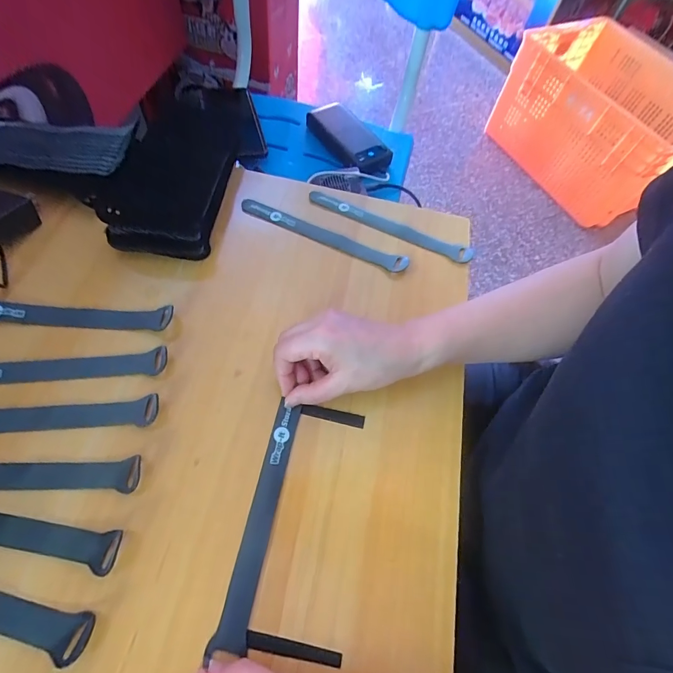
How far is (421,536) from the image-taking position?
29.2cm

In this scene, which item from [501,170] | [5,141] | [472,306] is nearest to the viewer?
[472,306]

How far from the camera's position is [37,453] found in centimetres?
29.9

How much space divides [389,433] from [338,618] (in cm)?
13.6

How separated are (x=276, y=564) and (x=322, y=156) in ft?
2.068

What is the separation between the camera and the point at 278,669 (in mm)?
246

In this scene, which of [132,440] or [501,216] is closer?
[132,440]

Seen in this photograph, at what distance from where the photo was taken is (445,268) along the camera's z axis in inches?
16.81

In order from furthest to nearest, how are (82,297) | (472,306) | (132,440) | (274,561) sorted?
(82,297) → (472,306) → (132,440) → (274,561)

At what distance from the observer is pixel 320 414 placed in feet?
1.079

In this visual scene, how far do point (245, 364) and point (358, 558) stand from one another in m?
0.185

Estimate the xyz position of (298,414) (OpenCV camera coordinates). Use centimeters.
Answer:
(-3.3, 6.8, 32.7)

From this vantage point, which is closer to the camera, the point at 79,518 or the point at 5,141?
the point at 79,518

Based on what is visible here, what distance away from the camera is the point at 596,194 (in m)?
1.403

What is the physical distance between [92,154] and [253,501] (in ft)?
1.492

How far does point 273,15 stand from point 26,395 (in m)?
1.240

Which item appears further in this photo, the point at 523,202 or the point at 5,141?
the point at 523,202

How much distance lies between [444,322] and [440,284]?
0.116 meters

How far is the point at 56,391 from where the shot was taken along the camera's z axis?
0.324m

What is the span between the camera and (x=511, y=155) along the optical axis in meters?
1.689

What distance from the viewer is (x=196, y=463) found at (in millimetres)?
300

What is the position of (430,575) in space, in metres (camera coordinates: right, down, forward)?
(0.070, 0.178, 0.279)

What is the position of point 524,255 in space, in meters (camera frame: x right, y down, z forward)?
(0.620, -0.265, 1.238)
